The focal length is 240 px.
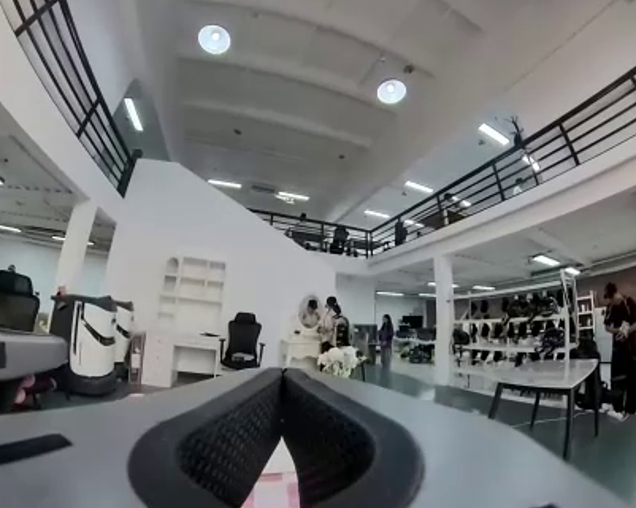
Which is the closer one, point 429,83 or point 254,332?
point 254,332

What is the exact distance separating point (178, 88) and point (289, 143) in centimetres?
345.2

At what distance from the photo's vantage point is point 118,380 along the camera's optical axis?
2232mm

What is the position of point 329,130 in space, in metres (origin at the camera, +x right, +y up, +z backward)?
(0.374, 3.458, -6.362)

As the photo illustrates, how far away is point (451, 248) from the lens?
4.141 m

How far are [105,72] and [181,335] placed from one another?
13.380 feet

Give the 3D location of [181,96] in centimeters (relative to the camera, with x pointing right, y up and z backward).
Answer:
(-337.7, 408.9, -484.9)

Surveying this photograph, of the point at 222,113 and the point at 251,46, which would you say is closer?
the point at 251,46

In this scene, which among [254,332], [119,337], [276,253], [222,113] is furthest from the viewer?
[222,113]

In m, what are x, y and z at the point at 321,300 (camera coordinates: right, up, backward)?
(0.066, -0.856, -4.366)

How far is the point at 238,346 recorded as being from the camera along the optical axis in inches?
134.34

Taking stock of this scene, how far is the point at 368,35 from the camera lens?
3748 millimetres

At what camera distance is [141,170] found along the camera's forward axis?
3560 millimetres

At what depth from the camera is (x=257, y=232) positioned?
4.082 m

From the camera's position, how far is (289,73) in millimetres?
4571

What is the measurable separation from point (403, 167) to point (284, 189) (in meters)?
4.639

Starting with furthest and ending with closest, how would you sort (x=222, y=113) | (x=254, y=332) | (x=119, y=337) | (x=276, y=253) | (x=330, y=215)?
(x=330, y=215) > (x=222, y=113) > (x=276, y=253) > (x=254, y=332) > (x=119, y=337)

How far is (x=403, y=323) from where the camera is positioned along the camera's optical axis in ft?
26.989

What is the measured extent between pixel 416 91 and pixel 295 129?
10.830 feet

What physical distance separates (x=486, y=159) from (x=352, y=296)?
5.462 m

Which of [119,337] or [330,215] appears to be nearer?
[119,337]

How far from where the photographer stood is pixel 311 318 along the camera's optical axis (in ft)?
13.956

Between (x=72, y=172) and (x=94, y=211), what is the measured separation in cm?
73.6
